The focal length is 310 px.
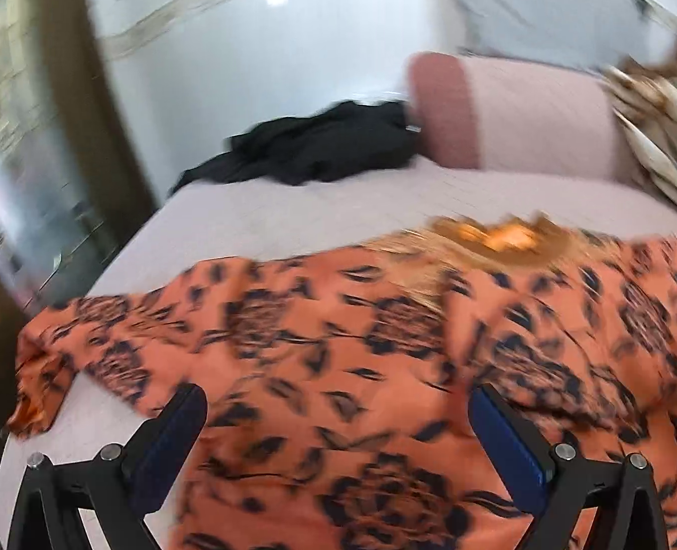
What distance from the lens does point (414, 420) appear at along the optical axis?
5.60 inches

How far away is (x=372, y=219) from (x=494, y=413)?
25.4 centimetres

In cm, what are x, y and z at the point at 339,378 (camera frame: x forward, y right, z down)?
(17.0, 0.1, 6.0)

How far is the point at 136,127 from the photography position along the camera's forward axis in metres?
0.825

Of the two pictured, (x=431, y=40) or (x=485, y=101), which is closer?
(x=485, y=101)

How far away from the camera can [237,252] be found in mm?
304

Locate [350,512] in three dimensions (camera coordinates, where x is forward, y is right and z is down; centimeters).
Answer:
(10.8, 0.6, 10.6)

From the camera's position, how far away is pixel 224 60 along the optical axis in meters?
0.688

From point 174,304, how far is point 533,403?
0.276m

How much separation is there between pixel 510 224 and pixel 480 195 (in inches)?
3.09

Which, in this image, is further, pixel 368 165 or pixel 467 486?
pixel 368 165

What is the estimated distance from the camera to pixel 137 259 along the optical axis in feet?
1.139

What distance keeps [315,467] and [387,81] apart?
2.554 ft

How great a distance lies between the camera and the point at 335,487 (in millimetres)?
119

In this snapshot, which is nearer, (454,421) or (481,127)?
(454,421)

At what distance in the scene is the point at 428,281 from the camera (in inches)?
8.84

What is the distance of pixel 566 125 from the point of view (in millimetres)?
363

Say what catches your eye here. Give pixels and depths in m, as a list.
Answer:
- pale pink bed (286, 202): 0.383 m
- orange garment (362, 353): 0.182 m
- crumpled black garment (316, 145): 0.415 m
- pink bolster pillow (512, 118): 0.403 m
- gold embroidered neckline (492, 240): 0.253 m
